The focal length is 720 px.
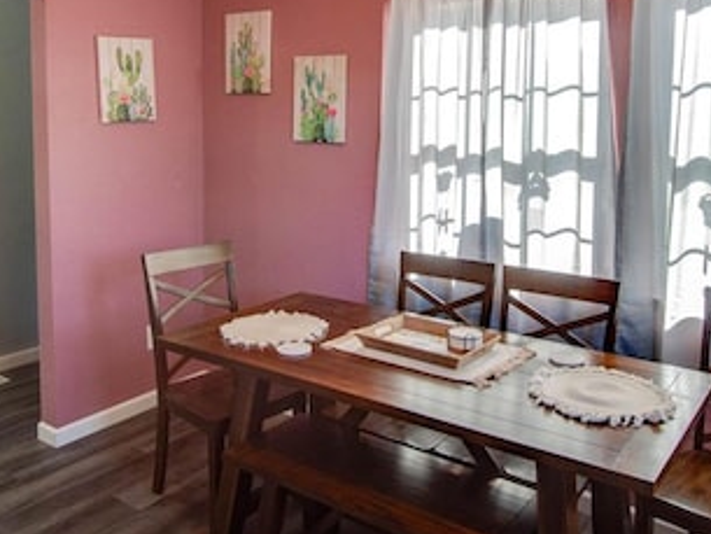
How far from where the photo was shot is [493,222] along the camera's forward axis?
2.88m

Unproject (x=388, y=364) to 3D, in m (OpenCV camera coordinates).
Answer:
(0.10, 0.29, 2.23)

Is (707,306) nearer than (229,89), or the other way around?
(707,306)

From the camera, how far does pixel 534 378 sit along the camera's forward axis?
6.94ft

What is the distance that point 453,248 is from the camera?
3.03 m

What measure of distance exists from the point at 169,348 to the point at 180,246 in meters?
1.43

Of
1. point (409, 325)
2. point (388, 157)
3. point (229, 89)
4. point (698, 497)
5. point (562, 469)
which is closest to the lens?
point (562, 469)

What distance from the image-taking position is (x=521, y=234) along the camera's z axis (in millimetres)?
2817

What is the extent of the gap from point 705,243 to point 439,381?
1082 millimetres

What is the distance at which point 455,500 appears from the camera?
2.10m

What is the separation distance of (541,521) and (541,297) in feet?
3.55

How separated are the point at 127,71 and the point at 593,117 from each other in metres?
2.16

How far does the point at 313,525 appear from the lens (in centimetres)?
257

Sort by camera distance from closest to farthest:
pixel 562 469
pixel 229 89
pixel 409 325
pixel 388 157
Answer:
pixel 562 469, pixel 409 325, pixel 388 157, pixel 229 89

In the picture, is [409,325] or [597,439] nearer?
[597,439]

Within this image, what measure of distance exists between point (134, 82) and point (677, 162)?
8.03ft

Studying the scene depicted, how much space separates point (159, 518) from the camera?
2.84 meters

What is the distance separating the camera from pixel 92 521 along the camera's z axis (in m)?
2.82

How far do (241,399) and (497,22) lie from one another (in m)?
1.70

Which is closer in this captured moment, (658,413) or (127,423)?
(658,413)

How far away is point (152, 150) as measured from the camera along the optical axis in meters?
3.61

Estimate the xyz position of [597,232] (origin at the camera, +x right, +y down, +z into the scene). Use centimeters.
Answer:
(88, -13, 262)

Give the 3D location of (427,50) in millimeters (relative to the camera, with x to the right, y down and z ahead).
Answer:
(303, -908, 2948)
